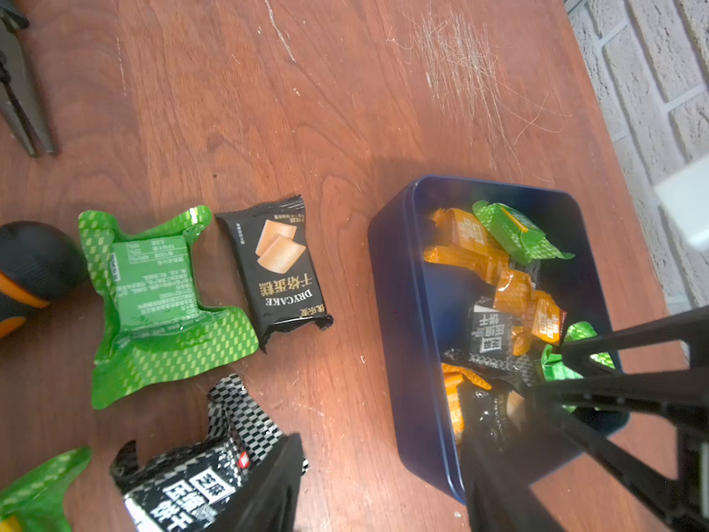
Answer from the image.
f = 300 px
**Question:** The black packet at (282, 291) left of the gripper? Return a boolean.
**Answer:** True

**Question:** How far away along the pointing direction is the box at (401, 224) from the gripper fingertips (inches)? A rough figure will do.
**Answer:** 5 inches from the fingertips.

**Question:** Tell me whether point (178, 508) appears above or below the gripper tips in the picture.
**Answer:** In the picture, point (178, 508) is below the gripper tips.

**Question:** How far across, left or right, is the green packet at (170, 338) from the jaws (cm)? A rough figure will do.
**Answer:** Maybe 10 centimetres left.

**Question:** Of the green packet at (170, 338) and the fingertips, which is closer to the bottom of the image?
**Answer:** The fingertips are nearer the bottom of the image than the green packet at (170, 338).

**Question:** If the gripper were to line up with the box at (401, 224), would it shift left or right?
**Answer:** right

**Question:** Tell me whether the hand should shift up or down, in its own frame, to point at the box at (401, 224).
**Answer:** It's up in the gripper's frame.

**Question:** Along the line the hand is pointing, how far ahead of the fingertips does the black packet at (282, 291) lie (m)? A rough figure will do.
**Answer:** Something like 0.09 metres.

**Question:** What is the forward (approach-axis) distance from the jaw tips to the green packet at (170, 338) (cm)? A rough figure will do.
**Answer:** About 5 centimetres along the axis.

